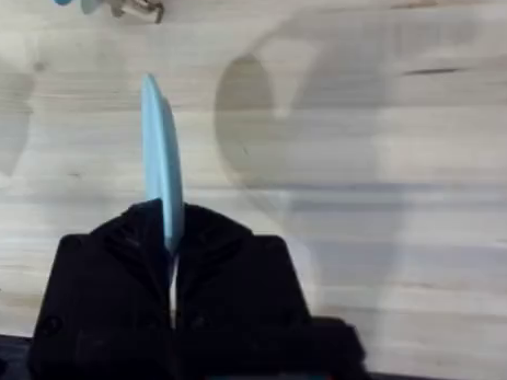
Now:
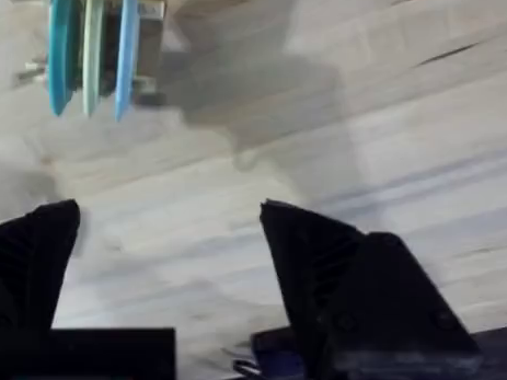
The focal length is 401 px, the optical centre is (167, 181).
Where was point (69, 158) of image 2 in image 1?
[59, 70]
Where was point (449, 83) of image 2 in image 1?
[428, 101]
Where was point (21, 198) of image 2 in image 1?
[6, 96]
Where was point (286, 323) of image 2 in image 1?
hidden
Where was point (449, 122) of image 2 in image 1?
[419, 140]
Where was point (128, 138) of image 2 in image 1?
[118, 67]
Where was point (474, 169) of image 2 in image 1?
[433, 196]
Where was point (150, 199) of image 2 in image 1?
[120, 134]
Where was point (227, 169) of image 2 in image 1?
[199, 124]
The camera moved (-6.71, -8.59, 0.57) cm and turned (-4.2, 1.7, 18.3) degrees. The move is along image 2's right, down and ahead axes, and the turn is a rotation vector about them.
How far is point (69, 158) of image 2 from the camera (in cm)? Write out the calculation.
Match in image 1: (59, 70)
Lens distortion: small
With the camera's turn undone = (59, 70) rotated by (4.2, -1.7, -18.3) degrees = (9, 80)
Shift in y = 80 - 158 = -78 px
Pixels from centre = 80 - 181 = -101 px
Depth = (focal length · move down - pixels from centre · move ahead) / shift = (401 · (-8.59) - (-101) · 0.57) / (-78) = (-3444.59 - (-57.57)) / (-78) = -3387.02 / (-78) = 43.4 cm
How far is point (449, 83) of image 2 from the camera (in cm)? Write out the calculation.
Match in image 1: (428, 101)
Lens distortion: small
With the camera's turn undone = (428, 101) rotated by (4.2, -1.7, -18.3) degrees = (375, -5)
Shift in y = -5 - 83 = -88 px
Pixels from centre = -5 - 181 = -186 px
Depth = (focal length · move down - pixels from centre · move ahead) / shift = (401 · (-8.59) - (-186) · 0.57) / (-88) = (-3444.59 - (-106.02)) / (-88) = -3338.57 / (-88) = 37.9 cm
